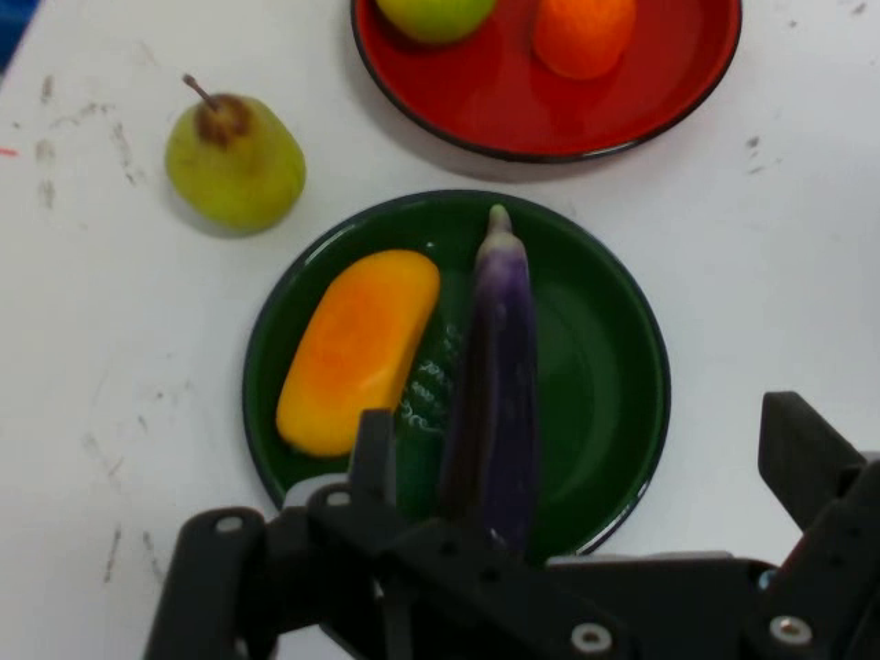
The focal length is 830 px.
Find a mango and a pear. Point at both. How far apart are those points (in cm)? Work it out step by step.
Mango: at (356, 352), depth ≈ 42.0 cm
Pear: at (235, 158), depth ≈ 44.3 cm
Difference across the image ≈ 12.2 cm
Depth difference = 44.3 - 42.0 = 2.3 cm
Total distance = √(difference across the image² + depth difference²) = √(12.2² + 2.3²) = 12.4 cm
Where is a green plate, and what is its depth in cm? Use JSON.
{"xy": [605, 344], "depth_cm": 45.9}
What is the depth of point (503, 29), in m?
0.55
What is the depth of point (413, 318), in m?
0.44
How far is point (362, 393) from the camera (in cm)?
41.4
